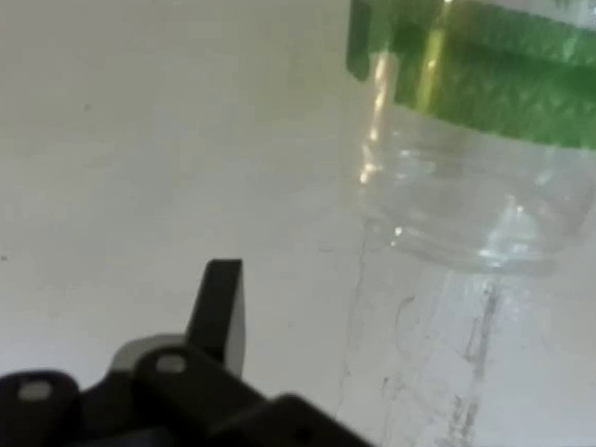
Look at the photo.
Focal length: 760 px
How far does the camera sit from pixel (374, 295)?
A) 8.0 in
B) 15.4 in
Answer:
A
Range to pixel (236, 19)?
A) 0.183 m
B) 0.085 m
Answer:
A
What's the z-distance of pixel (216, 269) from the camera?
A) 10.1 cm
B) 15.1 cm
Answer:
B
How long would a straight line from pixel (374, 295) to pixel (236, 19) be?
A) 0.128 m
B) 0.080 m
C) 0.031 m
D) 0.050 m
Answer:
B
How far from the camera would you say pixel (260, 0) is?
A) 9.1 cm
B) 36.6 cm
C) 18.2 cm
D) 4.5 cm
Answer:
C
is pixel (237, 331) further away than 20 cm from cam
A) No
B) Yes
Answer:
A
